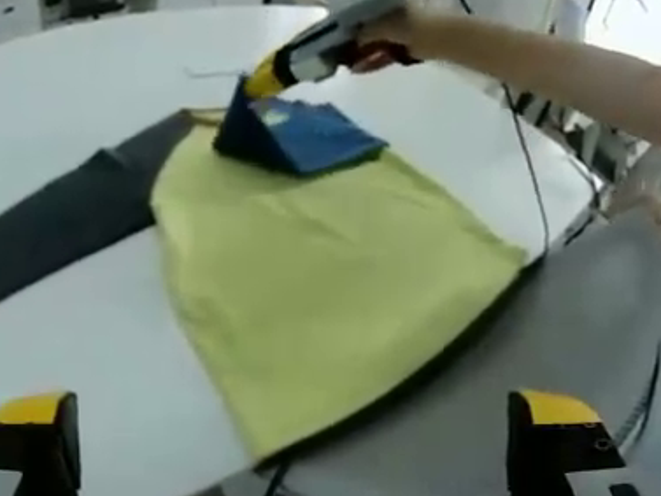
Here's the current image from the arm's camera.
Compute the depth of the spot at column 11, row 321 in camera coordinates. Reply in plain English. In this image, the depth of the spot at column 11, row 321 is roughly 8.5 in.
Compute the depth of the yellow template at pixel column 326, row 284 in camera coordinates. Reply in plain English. In this image, the depth of the yellow template at pixel column 326, row 284 is roughly 12.9 in.
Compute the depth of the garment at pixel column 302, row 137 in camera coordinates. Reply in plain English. In this image, the depth of the garment at pixel column 302, row 137 is roughly 19.3 in.
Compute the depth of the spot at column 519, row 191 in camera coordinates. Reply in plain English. In this image, the depth of the spot at column 519, row 191 is roughly 21.5 in.
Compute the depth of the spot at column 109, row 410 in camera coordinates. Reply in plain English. In this image, the depth of the spot at column 109, row 410 is roughly 8.0 in.
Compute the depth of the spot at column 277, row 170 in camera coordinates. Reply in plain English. In this image, the depth of the spot at column 277, row 170 is roughly 16.9 in.
